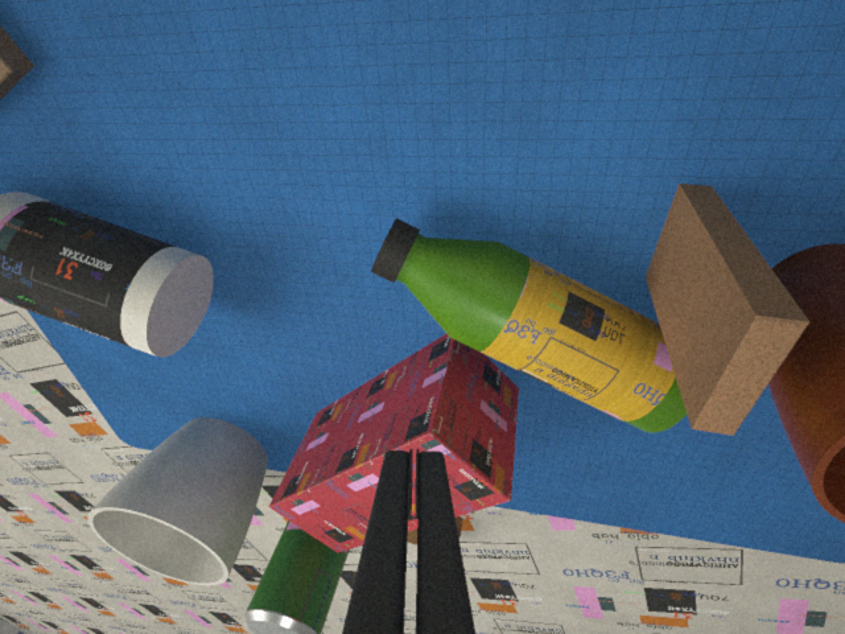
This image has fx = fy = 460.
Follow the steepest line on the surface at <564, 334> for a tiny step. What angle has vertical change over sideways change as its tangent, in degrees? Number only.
33
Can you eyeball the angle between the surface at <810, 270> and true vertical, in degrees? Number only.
13
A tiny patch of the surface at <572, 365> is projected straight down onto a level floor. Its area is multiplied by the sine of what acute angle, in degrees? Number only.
81
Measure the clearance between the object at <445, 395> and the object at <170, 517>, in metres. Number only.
0.07
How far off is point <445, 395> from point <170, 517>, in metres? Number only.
0.23
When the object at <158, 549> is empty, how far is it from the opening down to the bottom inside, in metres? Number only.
0.09
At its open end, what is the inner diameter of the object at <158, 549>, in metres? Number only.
0.11
